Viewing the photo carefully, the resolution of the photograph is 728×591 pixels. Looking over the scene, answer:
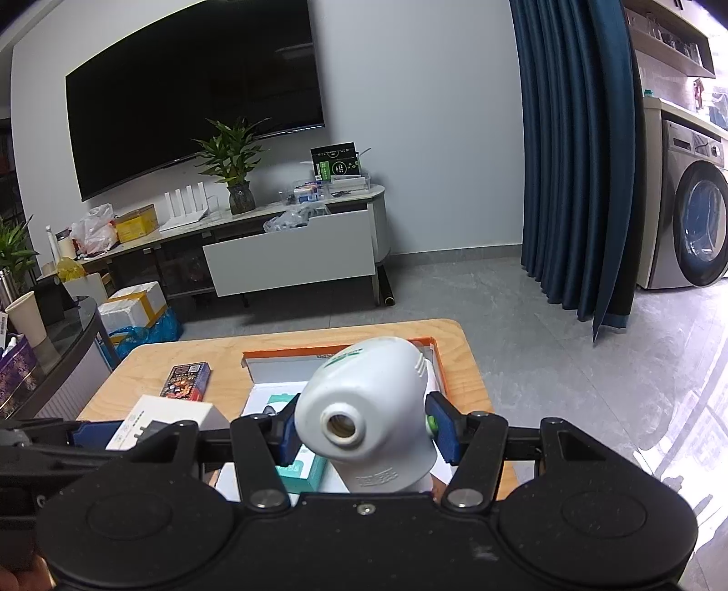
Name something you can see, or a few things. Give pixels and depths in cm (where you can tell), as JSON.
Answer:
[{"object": "teal box", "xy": [303, 471], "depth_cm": 25.9}, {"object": "dark round glass table", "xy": [55, 336]}]

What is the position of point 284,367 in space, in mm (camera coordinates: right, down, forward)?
(-101, 59, 404)

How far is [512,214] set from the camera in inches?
61.62

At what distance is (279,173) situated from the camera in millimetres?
1449

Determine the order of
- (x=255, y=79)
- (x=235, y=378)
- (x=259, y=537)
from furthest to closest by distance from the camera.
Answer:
(x=255, y=79) → (x=235, y=378) → (x=259, y=537)

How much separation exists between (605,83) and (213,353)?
126.8 cm

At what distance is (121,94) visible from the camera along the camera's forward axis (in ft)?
3.512

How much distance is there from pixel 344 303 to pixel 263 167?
75.0cm

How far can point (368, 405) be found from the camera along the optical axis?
0.096 meters

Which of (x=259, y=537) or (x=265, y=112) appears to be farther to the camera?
(x=265, y=112)

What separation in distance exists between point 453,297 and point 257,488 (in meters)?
1.395

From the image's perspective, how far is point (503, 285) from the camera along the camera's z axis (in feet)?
4.708

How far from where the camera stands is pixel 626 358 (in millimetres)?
887

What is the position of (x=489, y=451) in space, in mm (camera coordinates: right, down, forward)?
(30, 33, 75)

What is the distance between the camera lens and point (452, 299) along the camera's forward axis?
54.16 inches

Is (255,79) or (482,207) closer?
(255,79)

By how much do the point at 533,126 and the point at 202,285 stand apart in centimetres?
157.6

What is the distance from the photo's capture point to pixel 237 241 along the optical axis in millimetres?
1110
